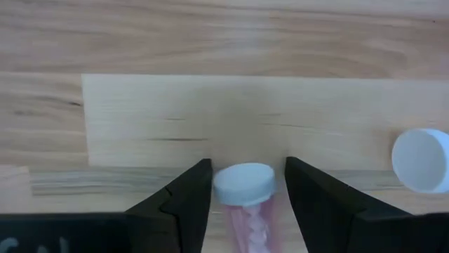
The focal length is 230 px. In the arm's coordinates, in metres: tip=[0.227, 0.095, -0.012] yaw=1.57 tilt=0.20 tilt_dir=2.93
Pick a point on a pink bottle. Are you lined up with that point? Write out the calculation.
Pink bottle: at (245, 181)
Going straight down, the gripper lands at: (247, 168)
Gap right in the picture ≈ -0.001 m
Gap up in the picture ≈ -0.005 m
Picture right, in the arm's axes = (cos(yaw), sin(yaw)) = (cos(1.57), sin(1.57)) = (0.001, 1.000)
Picture up, in the arm's axes = (-sin(yaw), cos(yaw)) = (-1.000, 0.001)
Move = gap right · picture right + gap up · picture up = -0.001 · (0.001, 1.000) + (-0.005) · (-1.000, 0.001) = (0.005, -0.001) m
Target = tip + move = (0.227, 0.095) + (0.005, -0.001) = (0.232, 0.094) m
Length of the move = √(0.005² + (-0.001)²) = 0.005 m
Lined up (within 0.02 m)? 0.005 < 0.02, so yes
